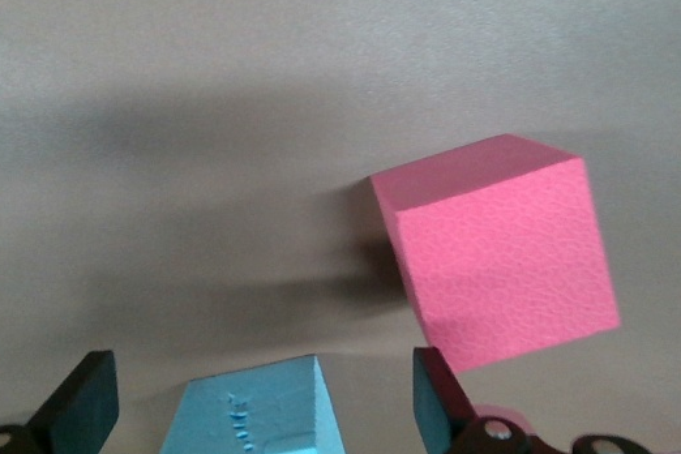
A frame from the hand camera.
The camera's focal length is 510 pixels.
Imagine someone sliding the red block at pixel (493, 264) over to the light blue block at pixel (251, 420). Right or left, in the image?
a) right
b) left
b

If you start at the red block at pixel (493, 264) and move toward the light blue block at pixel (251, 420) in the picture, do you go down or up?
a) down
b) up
a

